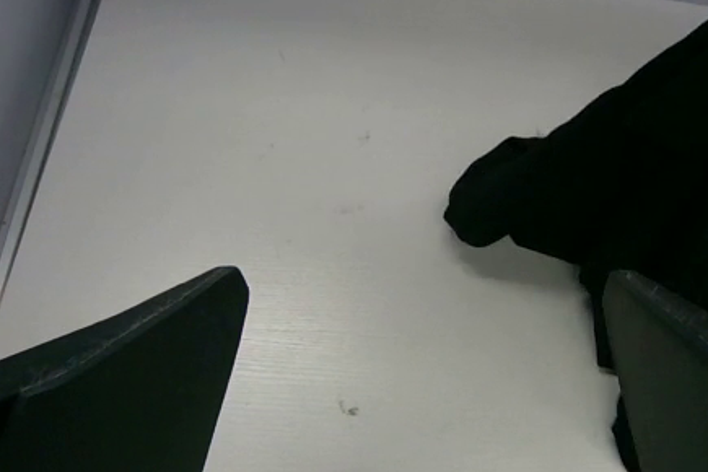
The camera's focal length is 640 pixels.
State the lateral offset of the t-shirt at (653, 173) with respect to the gripper tips. (in centimetres) Positive means right.
=> +15.2
How far does the hand have to reach forward to get level with the t-shirt at (653, 173)? (in centimetres)
=> 23.3
